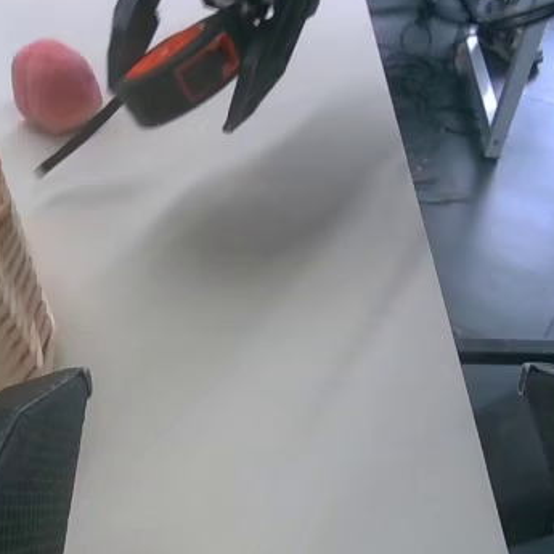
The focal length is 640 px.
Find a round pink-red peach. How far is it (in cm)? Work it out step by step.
Pixel: (55, 85)
Edge pixels: (16, 105), (92, 67)
Span in pixels = sqrt((92 - 16)^2 + (105 - 67)^2) = 85 px
Physical span ≈ 5.7 cm
Depth = focal length * physical span / span in pixels = 640 * 5.7 / 85 = 42.9 cm
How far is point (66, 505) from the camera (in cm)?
9.0
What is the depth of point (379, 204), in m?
0.369
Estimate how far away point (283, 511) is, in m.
0.251
